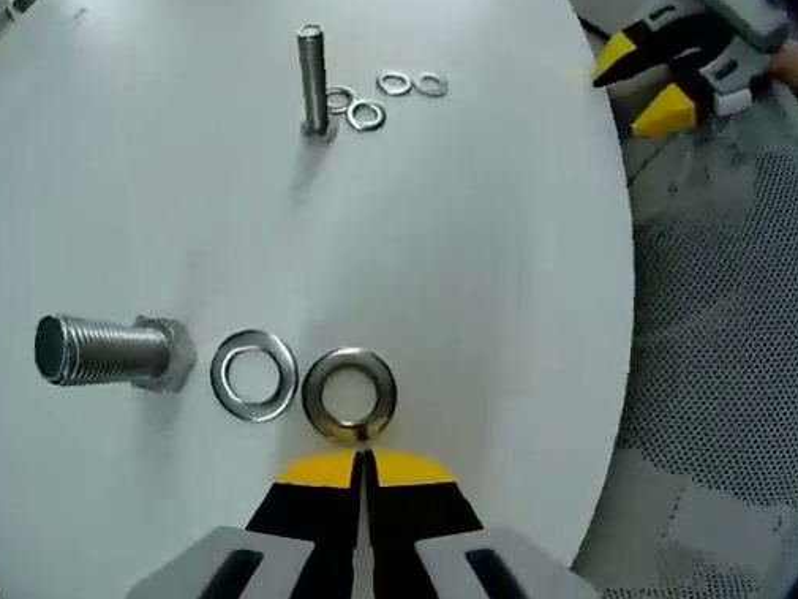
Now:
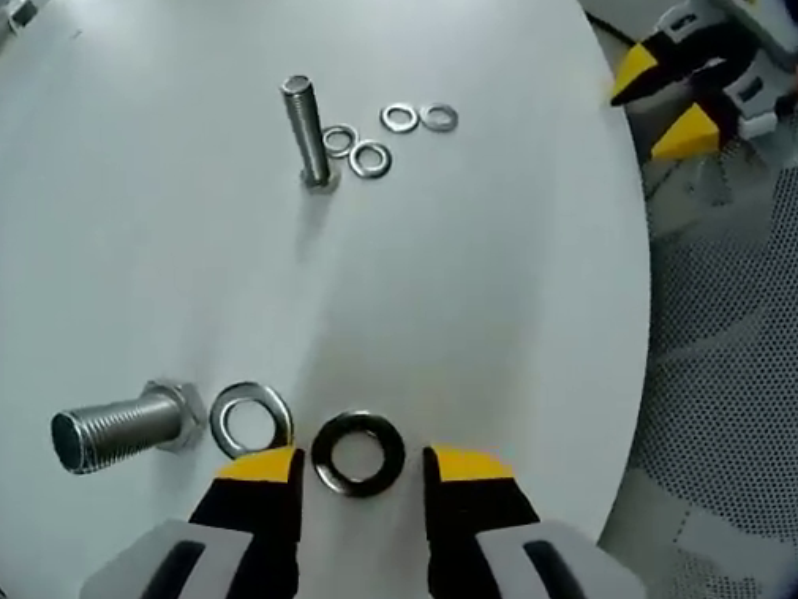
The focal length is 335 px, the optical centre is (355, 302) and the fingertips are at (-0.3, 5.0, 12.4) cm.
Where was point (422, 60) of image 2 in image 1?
[417, 37]
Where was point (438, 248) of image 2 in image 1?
[428, 197]
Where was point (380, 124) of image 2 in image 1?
[376, 87]
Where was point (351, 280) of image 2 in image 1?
[345, 226]
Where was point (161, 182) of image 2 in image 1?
[165, 135]
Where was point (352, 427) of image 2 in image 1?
[343, 364]
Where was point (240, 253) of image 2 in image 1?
[240, 196]
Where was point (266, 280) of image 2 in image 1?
[263, 222]
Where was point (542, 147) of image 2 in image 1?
[527, 117]
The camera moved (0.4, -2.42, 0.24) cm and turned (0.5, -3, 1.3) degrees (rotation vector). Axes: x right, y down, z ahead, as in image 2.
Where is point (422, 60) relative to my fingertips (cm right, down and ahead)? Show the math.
Same point in image 1: (417, 37)
Lens distortion: too large to triangulate
Depth ~ 15.6 cm
Right of the camera ~ 4.0 cm
Down from the camera ~ -14.2 cm
Offset = (right, down, depth) - fingertips = (4.0, -14.2, 15.6) - (-0.3, 5.0, 12.4) = (4.3, -19.2, 3.2) cm
Would the fingertips close on that exact spot? no
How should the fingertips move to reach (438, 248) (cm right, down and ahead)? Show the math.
Same point in image 1: (428, 197)
Lens distortion: too large to triangulate
Depth ~ 13.8 cm
Right of the camera = (x - centre x) * depth / focal length = (438 - 355) * 13.8 / 335 = 3.4 cm
Down from the camera = (y - centre y) * depth / focal length = (248 - 302) * 13.8 / 335 = -2.2 cm
Offset = (right, down, depth) - fingertips = (3.4, -2.2, 13.8) - (-0.3, 5.0, 12.4) = (3.7, -7.2, 1.4) cm
Would the fingertips close on that exact spot? no
